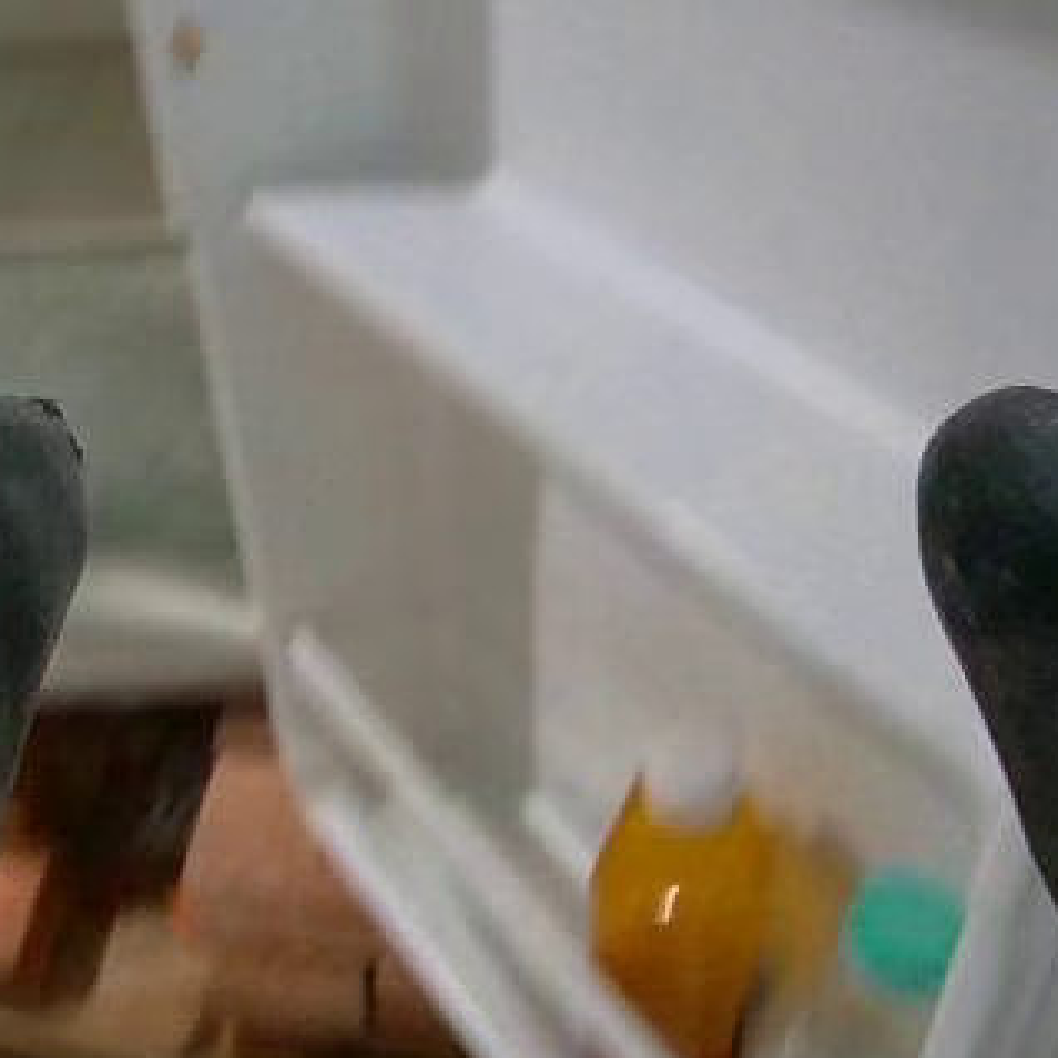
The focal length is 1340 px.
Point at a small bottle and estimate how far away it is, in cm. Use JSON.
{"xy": [683, 883], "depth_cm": 40.1}
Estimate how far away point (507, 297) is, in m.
0.37
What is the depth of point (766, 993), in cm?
40.8
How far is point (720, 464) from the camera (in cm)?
30.8
